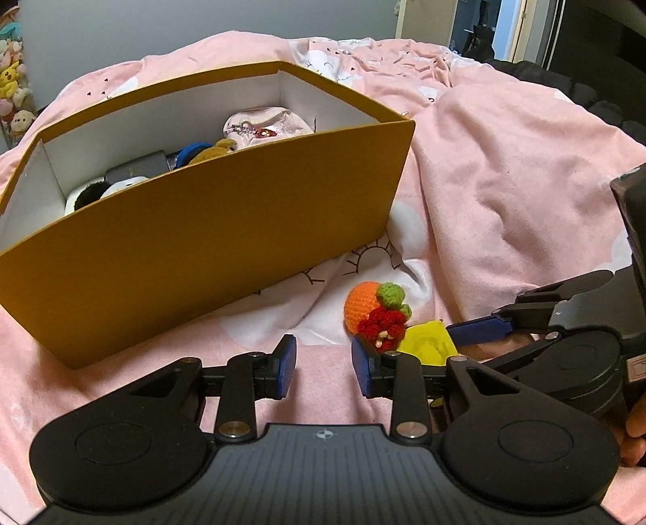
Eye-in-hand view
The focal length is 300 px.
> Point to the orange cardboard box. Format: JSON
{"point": [226, 226]}
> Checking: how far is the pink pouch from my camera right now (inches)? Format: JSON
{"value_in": 11.3}
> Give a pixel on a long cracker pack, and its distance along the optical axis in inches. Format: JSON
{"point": null, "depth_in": null}
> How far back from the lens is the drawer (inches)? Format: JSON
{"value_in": null}
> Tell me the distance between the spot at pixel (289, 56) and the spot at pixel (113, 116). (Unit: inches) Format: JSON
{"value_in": 14.1}
